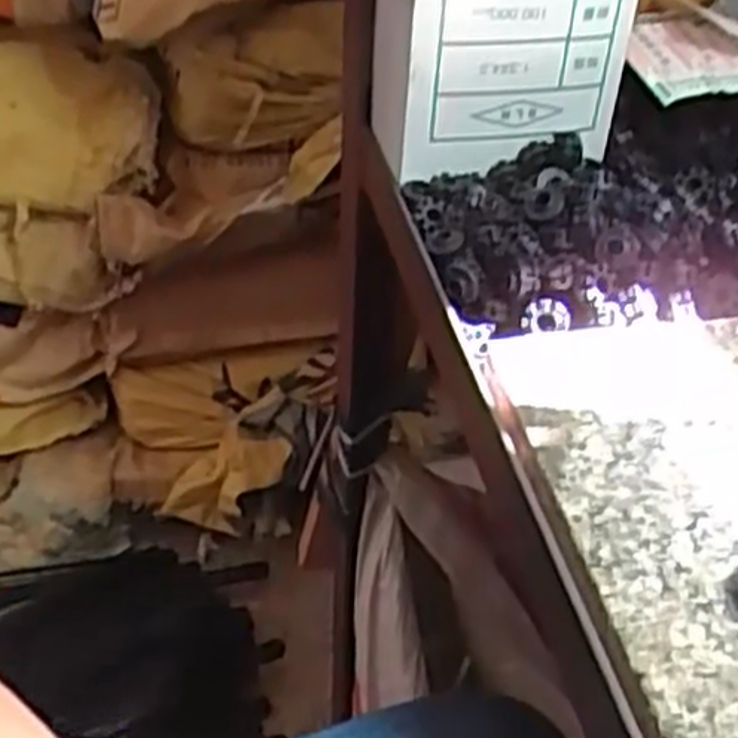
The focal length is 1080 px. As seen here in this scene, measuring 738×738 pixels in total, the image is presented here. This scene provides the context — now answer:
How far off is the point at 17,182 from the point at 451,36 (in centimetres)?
67.4

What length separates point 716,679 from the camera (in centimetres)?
32.0

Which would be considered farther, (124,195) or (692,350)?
(124,195)

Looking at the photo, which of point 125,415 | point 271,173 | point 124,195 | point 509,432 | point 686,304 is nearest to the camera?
point 509,432

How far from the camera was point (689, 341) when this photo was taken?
0.451m

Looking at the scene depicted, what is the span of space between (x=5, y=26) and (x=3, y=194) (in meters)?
0.162

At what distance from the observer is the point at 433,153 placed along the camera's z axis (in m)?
0.548

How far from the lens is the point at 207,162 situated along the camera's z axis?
1.140 meters

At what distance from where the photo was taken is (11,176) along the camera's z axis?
1056 mm

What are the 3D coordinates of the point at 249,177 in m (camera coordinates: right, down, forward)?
(-0.126, -0.204, 1.159)

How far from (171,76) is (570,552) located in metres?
0.811

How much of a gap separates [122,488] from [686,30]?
973 mm

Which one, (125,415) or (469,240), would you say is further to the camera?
(125,415)

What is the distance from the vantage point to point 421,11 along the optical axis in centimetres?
49.4

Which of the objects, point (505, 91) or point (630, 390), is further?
point (505, 91)

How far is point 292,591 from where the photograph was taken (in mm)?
1322

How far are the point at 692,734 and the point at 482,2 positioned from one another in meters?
0.336

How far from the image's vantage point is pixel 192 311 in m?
1.262

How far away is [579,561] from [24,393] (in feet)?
3.453

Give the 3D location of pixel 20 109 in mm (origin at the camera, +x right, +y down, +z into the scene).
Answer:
(-323, -242, 1032)

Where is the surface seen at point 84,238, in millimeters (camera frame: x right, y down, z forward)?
(-279, -129, 1089)

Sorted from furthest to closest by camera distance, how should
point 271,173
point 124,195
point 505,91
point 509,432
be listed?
point 271,173, point 124,195, point 505,91, point 509,432

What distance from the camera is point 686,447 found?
0.400 metres
